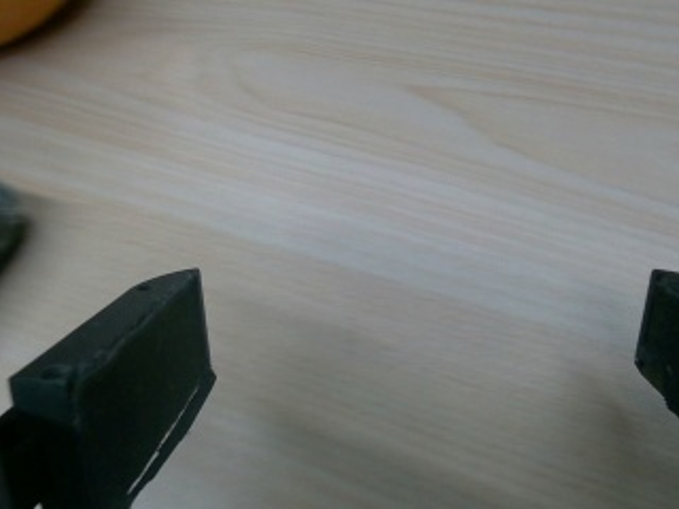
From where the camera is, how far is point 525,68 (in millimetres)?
152

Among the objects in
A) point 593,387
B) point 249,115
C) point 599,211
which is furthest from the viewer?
point 249,115

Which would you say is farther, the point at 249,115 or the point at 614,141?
the point at 249,115

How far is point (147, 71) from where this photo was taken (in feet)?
0.600

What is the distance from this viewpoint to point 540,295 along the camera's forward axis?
114mm

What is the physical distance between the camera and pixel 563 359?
0.106 m

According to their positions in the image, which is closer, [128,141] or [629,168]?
[629,168]

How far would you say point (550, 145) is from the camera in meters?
0.136

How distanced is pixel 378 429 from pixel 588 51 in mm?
142

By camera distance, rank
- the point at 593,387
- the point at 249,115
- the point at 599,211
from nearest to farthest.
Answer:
the point at 593,387 → the point at 599,211 → the point at 249,115

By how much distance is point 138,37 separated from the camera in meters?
0.194

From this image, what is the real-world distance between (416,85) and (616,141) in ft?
0.218

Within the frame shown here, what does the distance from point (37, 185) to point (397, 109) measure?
0.403ft

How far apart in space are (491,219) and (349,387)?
0.198 ft

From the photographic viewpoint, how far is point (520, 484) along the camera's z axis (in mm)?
96

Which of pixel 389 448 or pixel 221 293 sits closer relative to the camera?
pixel 389 448

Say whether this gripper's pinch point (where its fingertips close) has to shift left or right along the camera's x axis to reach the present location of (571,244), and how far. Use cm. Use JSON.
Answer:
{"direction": "right", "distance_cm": 4.4}

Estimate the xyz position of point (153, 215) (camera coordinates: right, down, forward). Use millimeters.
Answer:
(-57, -12, 148)

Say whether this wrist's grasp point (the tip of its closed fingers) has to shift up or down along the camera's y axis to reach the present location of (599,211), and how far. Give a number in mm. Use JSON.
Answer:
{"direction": "up", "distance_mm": 19}

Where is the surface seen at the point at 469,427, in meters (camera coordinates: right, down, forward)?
(0.030, 0.040, 0.103)

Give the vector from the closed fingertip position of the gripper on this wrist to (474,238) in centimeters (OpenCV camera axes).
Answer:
(1.8, -1.1, 1.4)

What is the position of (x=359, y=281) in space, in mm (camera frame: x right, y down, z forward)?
(6, 7, 125)

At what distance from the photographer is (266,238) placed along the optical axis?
13.7 cm

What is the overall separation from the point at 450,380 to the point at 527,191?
0.060m

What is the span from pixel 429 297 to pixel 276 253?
0.045 m

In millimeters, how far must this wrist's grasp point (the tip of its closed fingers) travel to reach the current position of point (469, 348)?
21

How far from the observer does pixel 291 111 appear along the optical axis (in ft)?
0.525
